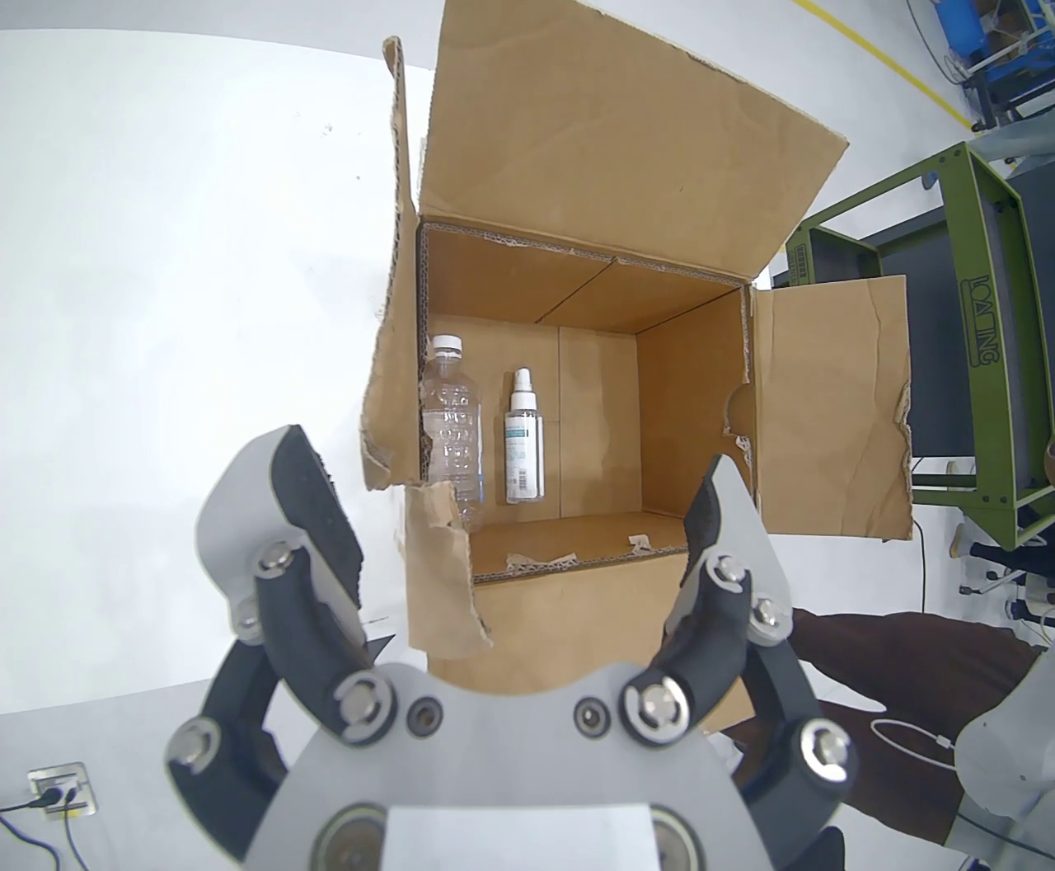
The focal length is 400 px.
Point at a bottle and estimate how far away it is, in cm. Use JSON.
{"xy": [525, 463], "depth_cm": 40.1}
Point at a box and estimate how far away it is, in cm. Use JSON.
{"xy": [610, 189], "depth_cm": 25.9}
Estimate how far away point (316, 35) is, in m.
0.947
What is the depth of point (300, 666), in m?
0.061
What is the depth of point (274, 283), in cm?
35.3
